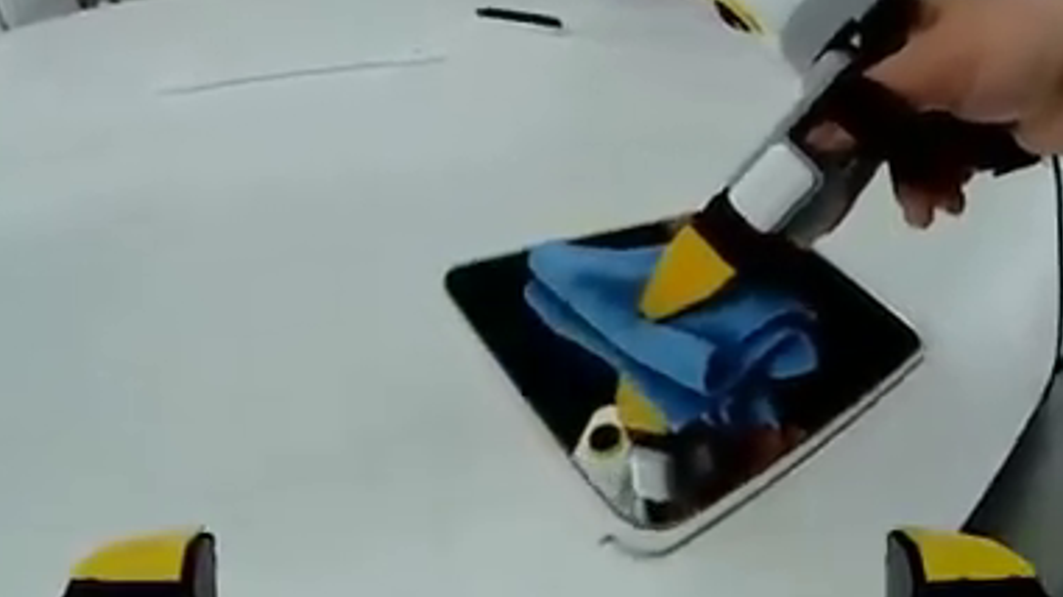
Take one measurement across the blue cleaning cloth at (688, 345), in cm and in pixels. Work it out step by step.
True span ≈ 12.6 cm
Edge pixels: (530, 285), (778, 379)
Span in the image = √((778 - 530)² + (379 - 285)²) = 265 px
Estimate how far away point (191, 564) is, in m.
0.086
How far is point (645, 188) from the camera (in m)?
0.434
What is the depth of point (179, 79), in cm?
54.4
